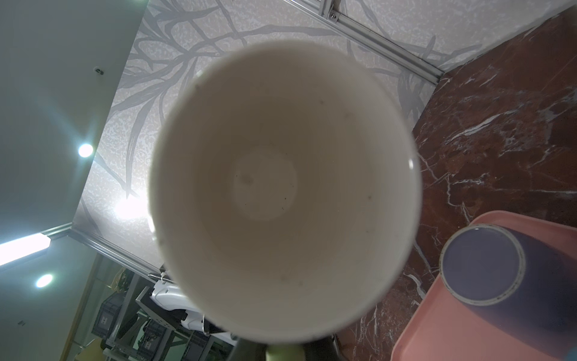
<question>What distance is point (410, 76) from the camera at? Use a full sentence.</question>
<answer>Looking through the camera, point (410, 76) is about 25.8 inches away.</answer>
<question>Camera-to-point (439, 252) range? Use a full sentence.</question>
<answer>From where the picture was taken, point (439, 252) is about 13.2 inches away.</answer>
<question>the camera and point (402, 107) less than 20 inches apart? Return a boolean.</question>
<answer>False</answer>
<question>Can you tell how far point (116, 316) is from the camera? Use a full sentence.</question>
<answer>The camera is separated from point (116, 316) by 84.4 inches.</answer>
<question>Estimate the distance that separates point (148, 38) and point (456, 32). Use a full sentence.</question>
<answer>The actual distance between point (148, 38) and point (456, 32) is close to 35.6 inches.</answer>
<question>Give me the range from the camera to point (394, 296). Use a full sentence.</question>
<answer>Relative to the camera, point (394, 296) sits at a depth of 15.0 inches.</answer>
